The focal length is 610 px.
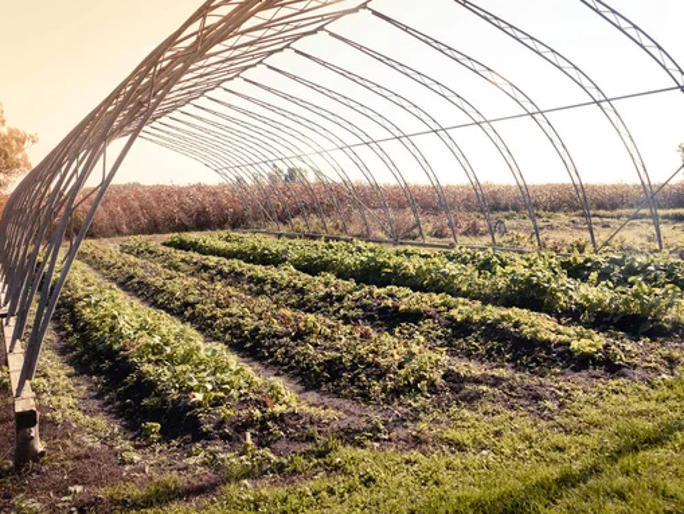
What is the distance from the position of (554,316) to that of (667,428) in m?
3.55

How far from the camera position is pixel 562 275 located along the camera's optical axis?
9092 millimetres

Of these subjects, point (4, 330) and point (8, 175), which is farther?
point (8, 175)

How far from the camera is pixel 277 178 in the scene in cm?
2515

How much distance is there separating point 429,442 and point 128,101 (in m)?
4.12

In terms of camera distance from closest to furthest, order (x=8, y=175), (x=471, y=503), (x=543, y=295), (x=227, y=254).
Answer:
1. (x=471, y=503)
2. (x=543, y=295)
3. (x=227, y=254)
4. (x=8, y=175)

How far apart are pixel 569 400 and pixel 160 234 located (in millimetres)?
27073

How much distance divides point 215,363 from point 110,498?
2256mm

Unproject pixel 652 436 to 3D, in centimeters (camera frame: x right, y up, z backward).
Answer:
(230, -133, -445)

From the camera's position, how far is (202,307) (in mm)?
10364

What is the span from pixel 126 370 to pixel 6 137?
34977 mm

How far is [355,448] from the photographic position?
485 cm

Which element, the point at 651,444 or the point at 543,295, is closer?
the point at 651,444

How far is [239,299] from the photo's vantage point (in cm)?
1087

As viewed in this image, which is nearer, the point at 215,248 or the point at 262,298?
the point at 262,298

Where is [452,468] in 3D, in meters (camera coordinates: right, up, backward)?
(0.79, -1.53, -4.37)

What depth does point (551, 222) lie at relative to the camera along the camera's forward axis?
2407 centimetres

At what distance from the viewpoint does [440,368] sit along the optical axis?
6388mm

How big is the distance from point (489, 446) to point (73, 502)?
3062 millimetres

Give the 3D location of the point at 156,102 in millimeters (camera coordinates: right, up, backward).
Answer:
(-1568, 1302, -5234)

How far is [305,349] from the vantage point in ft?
24.3

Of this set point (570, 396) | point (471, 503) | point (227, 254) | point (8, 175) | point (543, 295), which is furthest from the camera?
point (8, 175)

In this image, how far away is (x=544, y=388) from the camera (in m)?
5.76
